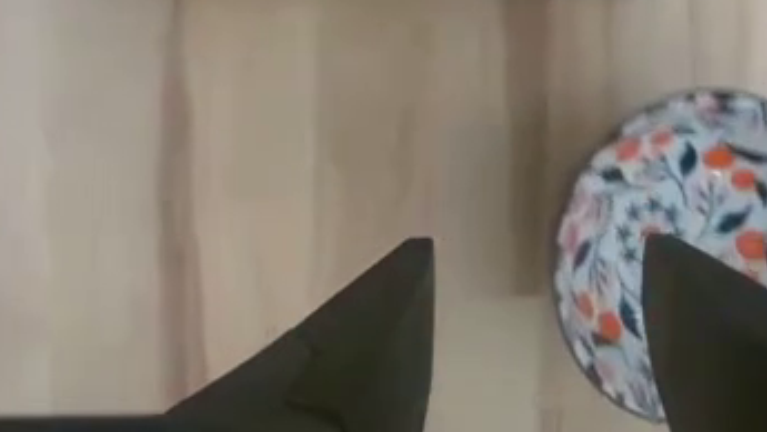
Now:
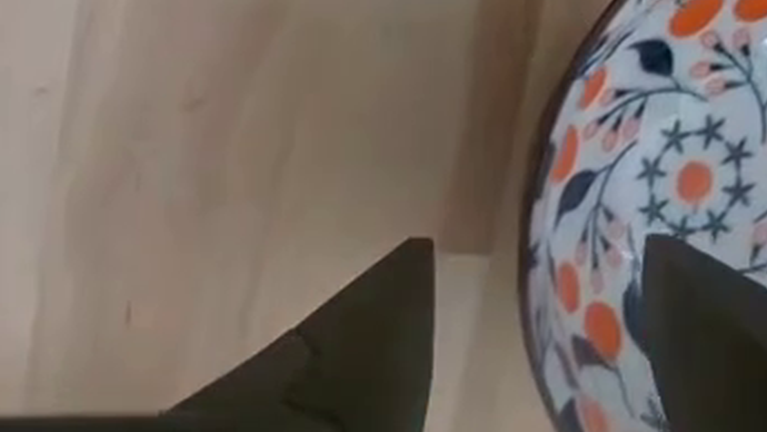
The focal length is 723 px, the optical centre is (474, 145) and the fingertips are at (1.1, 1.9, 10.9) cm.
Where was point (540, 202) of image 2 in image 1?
[559, 272]
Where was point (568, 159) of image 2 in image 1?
[573, 238]
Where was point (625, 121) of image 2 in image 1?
[603, 210]
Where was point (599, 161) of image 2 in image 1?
[592, 235]
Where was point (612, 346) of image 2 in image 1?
[616, 333]
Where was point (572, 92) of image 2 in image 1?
[570, 205]
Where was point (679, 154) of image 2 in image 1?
[638, 221]
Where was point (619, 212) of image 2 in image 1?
[608, 260]
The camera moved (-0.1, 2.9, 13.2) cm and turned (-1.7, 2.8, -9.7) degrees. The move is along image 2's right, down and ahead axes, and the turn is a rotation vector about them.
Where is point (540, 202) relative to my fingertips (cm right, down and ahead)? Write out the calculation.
In image 1: (559, 272)
Lens distortion: small
Corrected for the turn = (559, 272) rotated by (1.7, -2.8, 9.7) degrees = (503, 259)
Parallax in y = 259 - 202 = 57 px
Pixels from centre = 259 - 145 = 114 px
Depth = (focal length * move down - pixels from centre * move ahead) / parallax = (723 * 2.9 - 114 * 13.2) / 57 = (2096.7 - 1504.8) / 57 = 591.9 / 57 = 10.4 cm
Right of the camera = (x - centre x) * depth / focal length = (540 - 474) * 10.4 / 723 = 0.9 cm
Down from the camera = (y - centre y) * depth / focal length = (202 - 145) * 10.4 / 723 = 0.8 cm
Offset = (right, down, depth) - fingertips = (0.9, 0.8, 10.4) - (1.1, 1.9, 10.9) = (-0.2, -1.1, -0.5) cm
Between the fingers? maybe
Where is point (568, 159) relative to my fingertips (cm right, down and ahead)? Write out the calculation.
In image 1: (573, 238)
Lens distortion: small
Corrected for the turn = (573, 238) rotated by (1.7, -2.8, 9.7) degrees = (522, 228)
Parallax in y = 228 - 159 = 69 px
Pixels from centre = 228 - 145 = 83 px
Depth = (focal length * move down - pixels from centre * move ahead) / parallax = (723 * 2.9 - 83 * 13.2) / 69 = (2096.7 - 1095.6) / 69 = 1001.1 / 69 = 14.5 cm
Right of the camera = (x - centre x) * depth / focal length = (568 - 474) * 14.5 / 723 = 1.9 cm
Down from the camera = (y - centre y) * depth / focal length = (159 - 145) * 14.5 / 723 = 0.3 cm
Offset = (right, down, depth) - fingertips = (1.9, 0.3, 14.5) - (1.1, 1.9, 10.9) = (0.8, -1.6, 3.6) cm
Between the fingers? no
